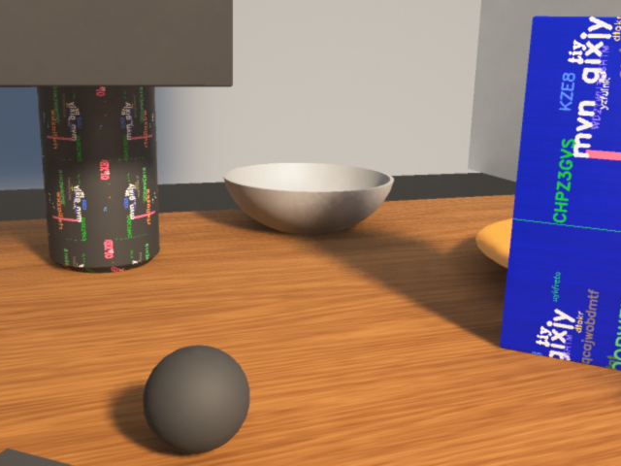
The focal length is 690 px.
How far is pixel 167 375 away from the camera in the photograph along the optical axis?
250 millimetres

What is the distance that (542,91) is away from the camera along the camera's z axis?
0.326 meters

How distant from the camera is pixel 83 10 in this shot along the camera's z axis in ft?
1.067

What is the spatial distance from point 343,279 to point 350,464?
21.9 cm

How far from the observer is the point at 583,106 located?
1.048 ft

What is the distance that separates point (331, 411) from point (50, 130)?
270 millimetres

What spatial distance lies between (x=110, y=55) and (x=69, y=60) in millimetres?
19

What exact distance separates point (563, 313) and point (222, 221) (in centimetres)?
34.6

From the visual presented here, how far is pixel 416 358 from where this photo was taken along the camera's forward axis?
1.144ft

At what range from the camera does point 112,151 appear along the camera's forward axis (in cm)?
44.8

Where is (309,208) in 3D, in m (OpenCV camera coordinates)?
(-0.001, -0.019, 0.539)

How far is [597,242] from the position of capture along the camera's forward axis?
33.0 centimetres

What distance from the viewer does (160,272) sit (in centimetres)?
47.5

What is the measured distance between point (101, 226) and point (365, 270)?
18.1 cm

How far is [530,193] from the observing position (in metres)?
0.338

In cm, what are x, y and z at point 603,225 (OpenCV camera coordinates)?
(14.0, -0.3, 32.7)

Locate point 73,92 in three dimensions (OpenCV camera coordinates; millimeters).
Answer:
(-147, -87, 435)
